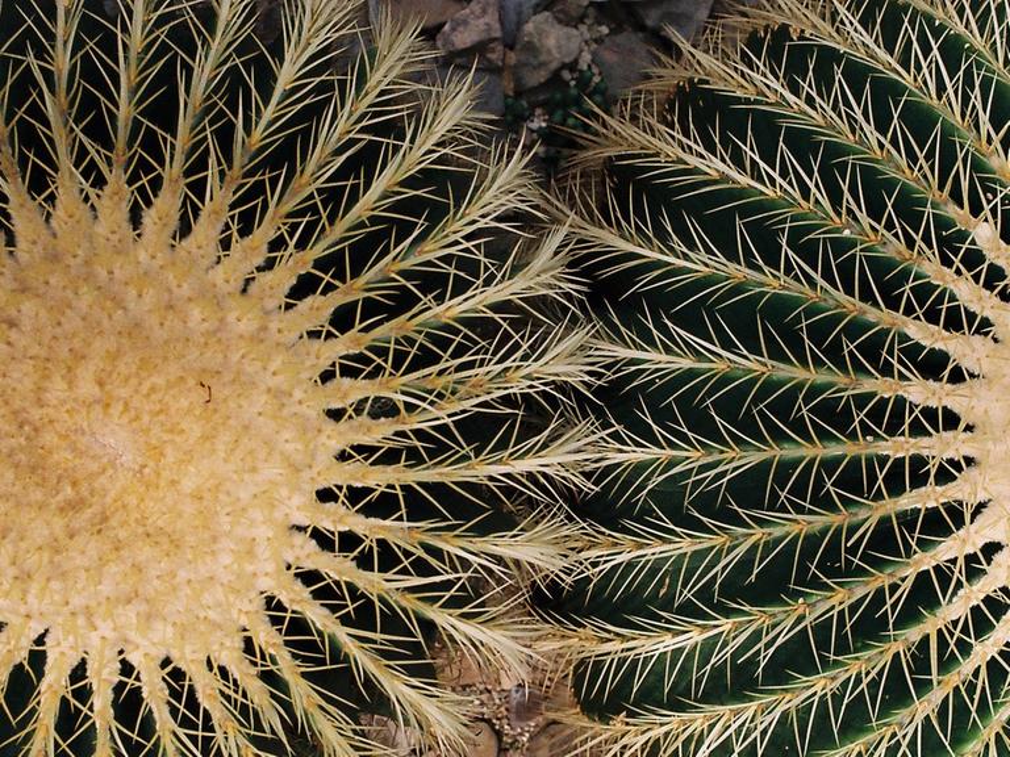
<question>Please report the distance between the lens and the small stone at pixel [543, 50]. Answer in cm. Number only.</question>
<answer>101.0</answer>
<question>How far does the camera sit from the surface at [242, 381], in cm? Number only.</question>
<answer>68.4</answer>
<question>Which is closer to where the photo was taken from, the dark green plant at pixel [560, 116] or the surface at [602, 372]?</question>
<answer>surface at [602, 372]</answer>
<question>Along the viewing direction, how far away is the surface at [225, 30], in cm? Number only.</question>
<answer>72.1</answer>
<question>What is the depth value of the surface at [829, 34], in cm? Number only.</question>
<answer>77.1</answer>
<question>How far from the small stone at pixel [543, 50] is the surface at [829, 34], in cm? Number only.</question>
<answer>27.5</answer>
